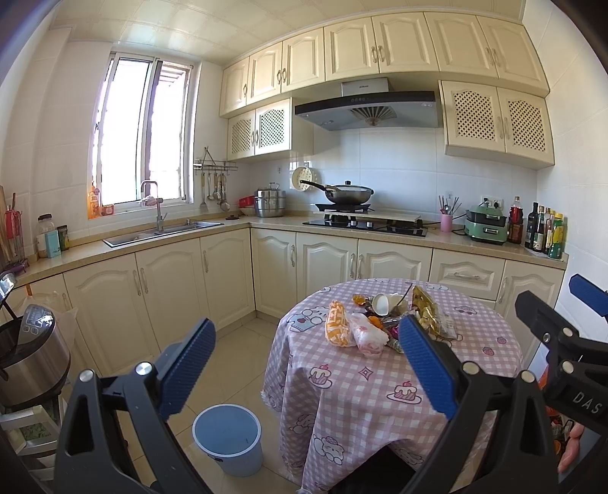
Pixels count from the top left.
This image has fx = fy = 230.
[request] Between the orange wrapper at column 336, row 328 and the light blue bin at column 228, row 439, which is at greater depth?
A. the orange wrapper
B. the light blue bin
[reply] B. the light blue bin
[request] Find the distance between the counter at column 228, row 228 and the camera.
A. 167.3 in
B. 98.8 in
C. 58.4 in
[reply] C. 58.4 in
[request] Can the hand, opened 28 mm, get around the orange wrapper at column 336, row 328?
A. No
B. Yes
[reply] A. No
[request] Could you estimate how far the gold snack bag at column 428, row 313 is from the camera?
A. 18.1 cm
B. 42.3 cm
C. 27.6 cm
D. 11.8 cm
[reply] B. 42.3 cm
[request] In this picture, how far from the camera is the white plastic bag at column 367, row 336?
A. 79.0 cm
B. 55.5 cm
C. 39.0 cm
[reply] C. 39.0 cm
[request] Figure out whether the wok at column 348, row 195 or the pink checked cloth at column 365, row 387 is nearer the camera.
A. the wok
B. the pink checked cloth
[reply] B. the pink checked cloth
